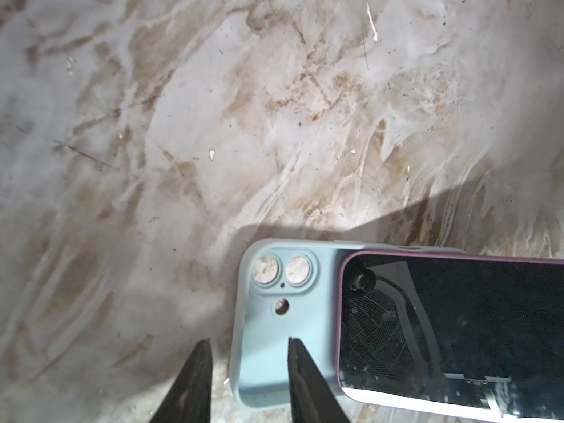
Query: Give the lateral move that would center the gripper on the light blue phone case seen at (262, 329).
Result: 0.6 cm to the right
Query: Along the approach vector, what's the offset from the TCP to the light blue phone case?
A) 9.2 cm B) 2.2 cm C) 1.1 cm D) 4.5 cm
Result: B)
